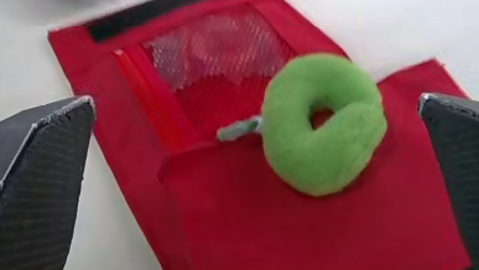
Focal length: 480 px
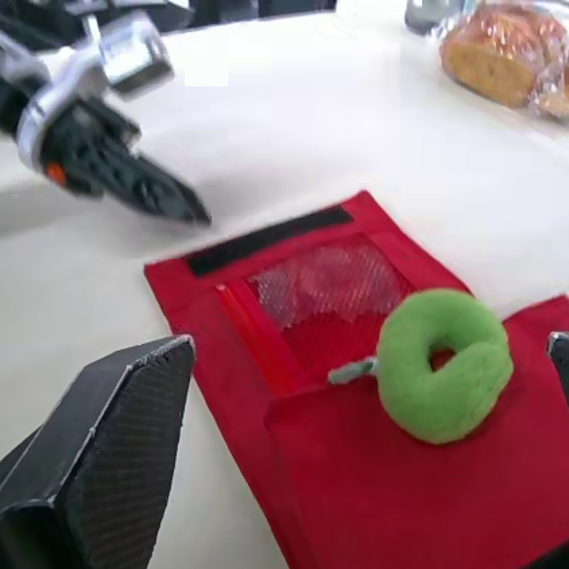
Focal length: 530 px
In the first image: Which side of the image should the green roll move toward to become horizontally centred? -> left
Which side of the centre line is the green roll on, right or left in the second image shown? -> right
